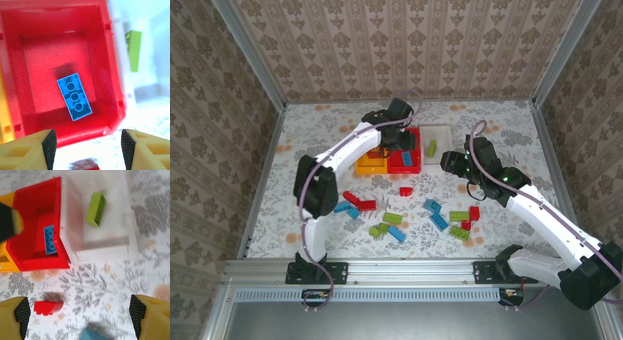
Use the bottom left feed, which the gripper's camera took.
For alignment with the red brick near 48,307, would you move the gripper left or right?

left

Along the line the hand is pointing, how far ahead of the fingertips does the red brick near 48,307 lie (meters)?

0.15

